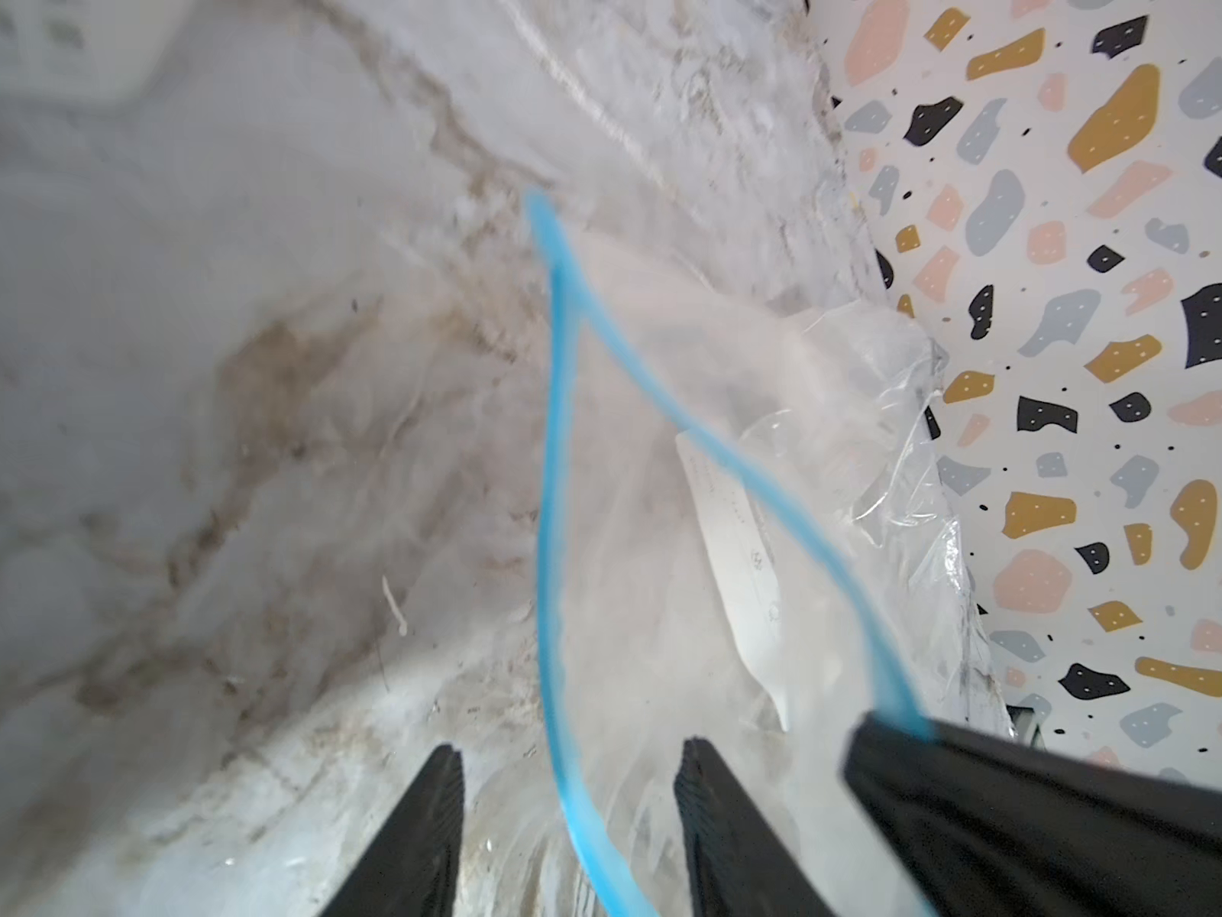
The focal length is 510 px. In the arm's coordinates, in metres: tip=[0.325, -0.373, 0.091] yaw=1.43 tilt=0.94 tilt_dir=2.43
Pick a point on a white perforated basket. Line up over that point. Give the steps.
White perforated basket: at (53, 49)
Where the gripper would land: (411, 726)
Error right in the picture ≈ -0.107 m
Error up in the picture ≈ 0.159 m
Picture right, in the arm's axes = (cos(yaw), sin(yaw)) = (cos(1.43), sin(1.43)) = (0.140, 0.990)
Picture up, in the arm's axes = (-sin(yaw), cos(yaw)) = (-0.990, 0.140)
Move = error right · picture right + error up · picture up = -0.107 · (0.140, 0.990) + 0.159 · (-0.990, 0.140) = (-0.172, -0.084) m
New position = tip + move = (0.325, -0.373) + (-0.172, -0.084) = (0.153, -0.457) m
Distance to move = √((-0.172)² + (-0.084)²) = 0.191 m
Lined up already (within 0.02 m)? 0.191 ≥ 0.02, so no
